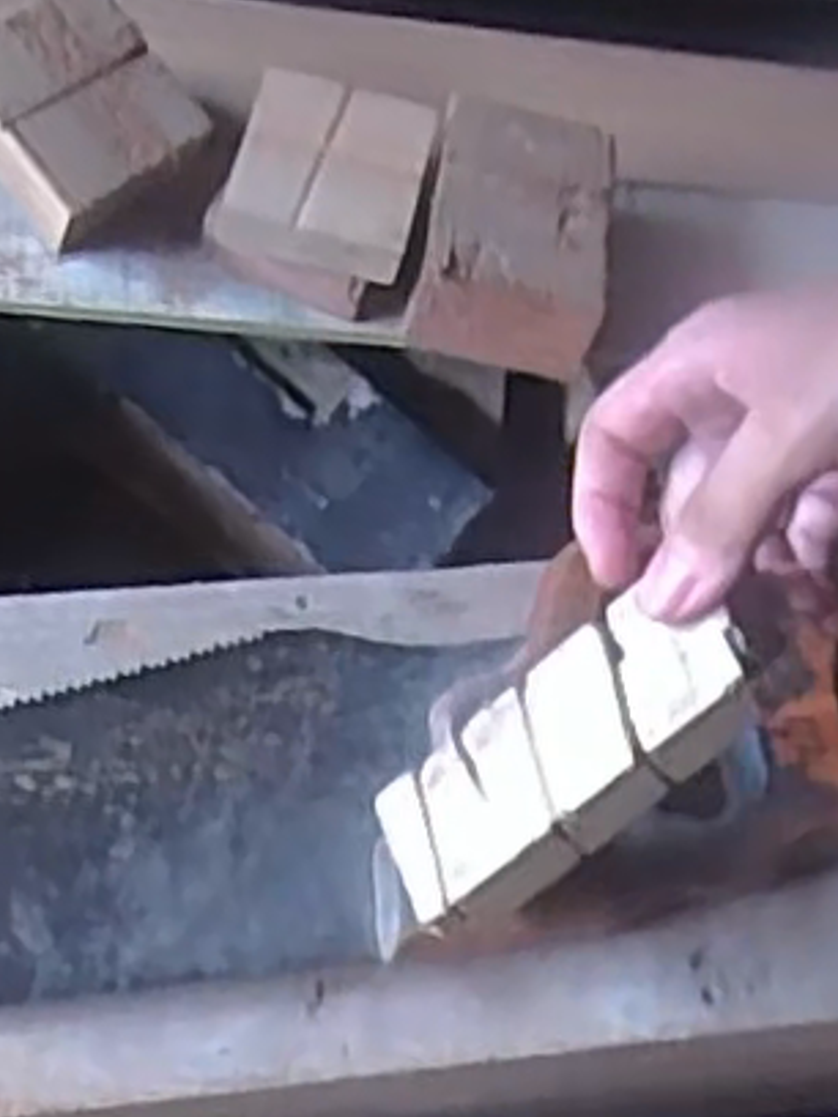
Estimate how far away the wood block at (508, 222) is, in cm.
79.7
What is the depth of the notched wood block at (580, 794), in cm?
41.9
